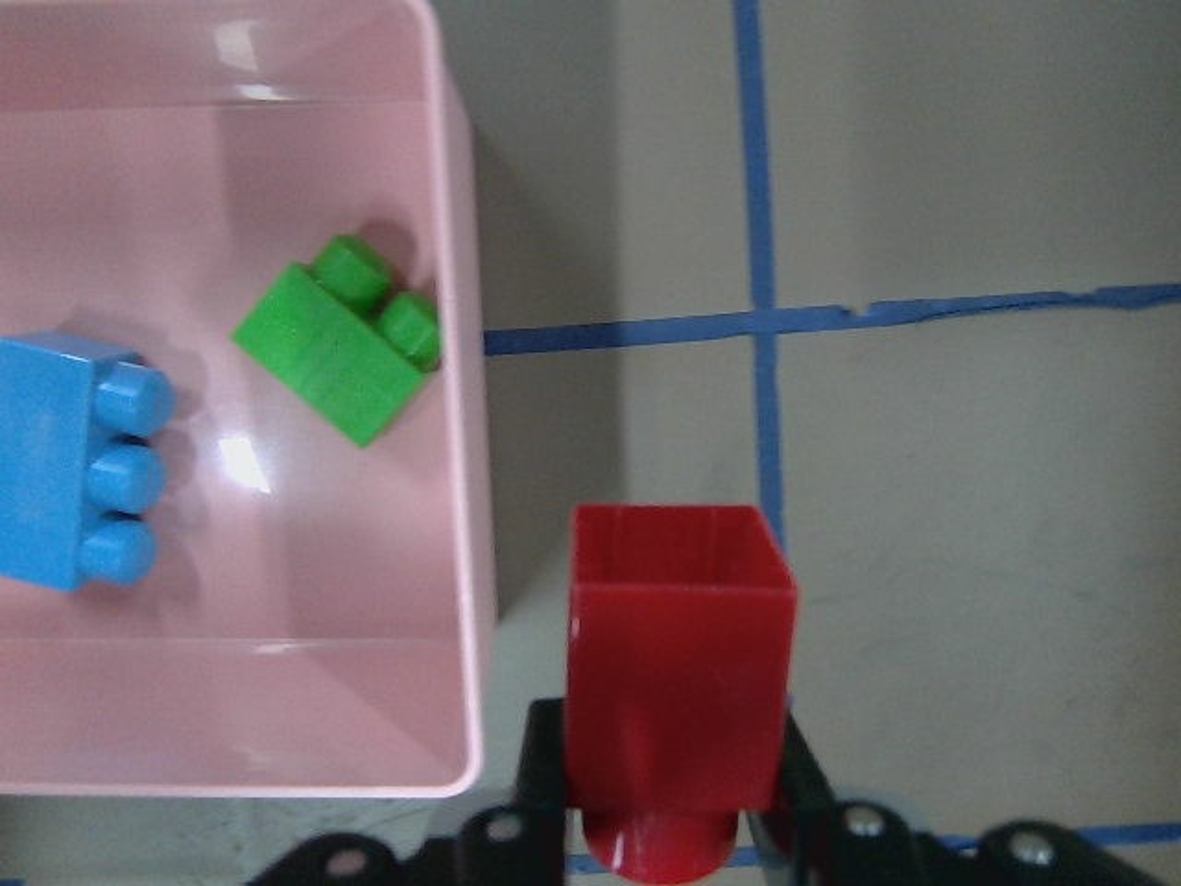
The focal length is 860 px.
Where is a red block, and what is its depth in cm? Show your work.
Location: (683, 589)
Endpoints: (568, 688), (785, 699)
Size in pixels = sqrt((785 - 568)**2 + (699 - 688)**2) = 217 px
True size ~ 3.1 cm
Depth = focal length * true size / size in pixels = 860 * 3.1 / 217 = 12.3 cm
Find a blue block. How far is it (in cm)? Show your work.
Location: (80, 401)
Endpoints: (87, 340), (87, 580)
Size in pixels = 580 - 340 = 240 px
True size ~ 9.4 cm
Depth = focal length * true size / size in pixels = 860 * 9.4 / 240 = 33.7 cm
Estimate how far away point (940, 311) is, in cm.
34.2
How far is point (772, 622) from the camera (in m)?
0.119
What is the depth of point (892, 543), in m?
0.359
